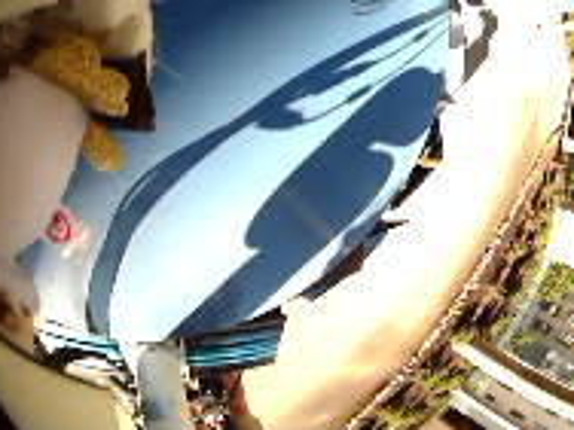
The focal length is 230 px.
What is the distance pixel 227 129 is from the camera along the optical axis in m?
0.28

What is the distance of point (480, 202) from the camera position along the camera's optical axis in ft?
8.17

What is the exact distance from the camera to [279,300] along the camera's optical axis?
436 mm

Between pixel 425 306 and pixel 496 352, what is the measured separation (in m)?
3.01

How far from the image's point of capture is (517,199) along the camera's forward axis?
10.924 feet

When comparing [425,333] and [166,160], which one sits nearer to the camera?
[166,160]

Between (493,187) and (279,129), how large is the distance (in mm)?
3786

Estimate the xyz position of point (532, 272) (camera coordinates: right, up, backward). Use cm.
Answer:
(604.3, -194.9, -372.1)

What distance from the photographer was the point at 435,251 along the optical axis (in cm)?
234.6

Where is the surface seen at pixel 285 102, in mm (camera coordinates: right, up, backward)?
(-8, 147, -284)

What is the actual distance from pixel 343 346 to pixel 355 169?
245.9 centimetres

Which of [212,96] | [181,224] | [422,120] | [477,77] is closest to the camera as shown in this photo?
[212,96]

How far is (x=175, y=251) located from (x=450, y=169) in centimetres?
241.2

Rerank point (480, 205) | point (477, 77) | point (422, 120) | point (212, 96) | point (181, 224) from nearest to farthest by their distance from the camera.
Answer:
point (212, 96)
point (181, 224)
point (422, 120)
point (477, 77)
point (480, 205)

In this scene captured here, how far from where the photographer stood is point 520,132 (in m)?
2.42

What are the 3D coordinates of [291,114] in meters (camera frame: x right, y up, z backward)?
(0.002, 0.134, -0.294)

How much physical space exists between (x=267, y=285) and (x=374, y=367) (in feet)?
11.79

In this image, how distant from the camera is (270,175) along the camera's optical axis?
1.059ft

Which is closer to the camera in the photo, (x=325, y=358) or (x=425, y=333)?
(x=325, y=358)

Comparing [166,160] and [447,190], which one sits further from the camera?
[447,190]

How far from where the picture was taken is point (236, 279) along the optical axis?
377 mm

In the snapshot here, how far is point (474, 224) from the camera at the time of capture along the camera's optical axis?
8.667 ft

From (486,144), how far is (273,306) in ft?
10.17
